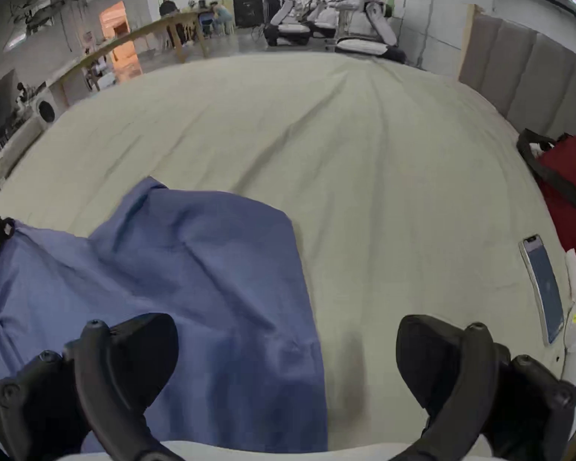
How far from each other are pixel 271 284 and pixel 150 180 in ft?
0.588

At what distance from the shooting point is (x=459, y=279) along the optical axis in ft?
0.463

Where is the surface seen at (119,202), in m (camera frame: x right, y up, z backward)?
(-0.197, 0.030, -0.194)

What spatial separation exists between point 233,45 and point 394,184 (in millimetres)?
4604

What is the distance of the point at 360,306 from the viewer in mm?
137

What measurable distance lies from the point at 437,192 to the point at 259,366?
23.6 centimetres

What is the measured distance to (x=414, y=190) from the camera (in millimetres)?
194

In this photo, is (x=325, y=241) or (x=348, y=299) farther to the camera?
(x=325, y=241)

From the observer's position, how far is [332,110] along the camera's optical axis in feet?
0.938

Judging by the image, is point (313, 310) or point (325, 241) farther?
point (325, 241)

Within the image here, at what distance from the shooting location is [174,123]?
11.19 inches

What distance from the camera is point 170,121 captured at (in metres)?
0.292

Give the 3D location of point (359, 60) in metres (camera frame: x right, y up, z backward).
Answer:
(0.237, 0.555, -0.518)

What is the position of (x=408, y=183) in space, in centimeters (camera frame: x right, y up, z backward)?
(13.0, 4.9, -19.9)

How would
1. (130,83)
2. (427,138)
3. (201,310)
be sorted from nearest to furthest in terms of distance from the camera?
1. (201,310)
2. (427,138)
3. (130,83)

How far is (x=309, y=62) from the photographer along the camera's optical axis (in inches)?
18.54

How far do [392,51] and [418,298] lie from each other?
2269mm

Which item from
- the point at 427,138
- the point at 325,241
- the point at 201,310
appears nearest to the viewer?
the point at 201,310

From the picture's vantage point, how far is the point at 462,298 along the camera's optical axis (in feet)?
0.434

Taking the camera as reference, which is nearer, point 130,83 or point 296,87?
point 296,87

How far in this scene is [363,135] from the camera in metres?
0.246

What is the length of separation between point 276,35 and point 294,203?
138.13 inches

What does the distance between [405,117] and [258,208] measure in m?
0.300
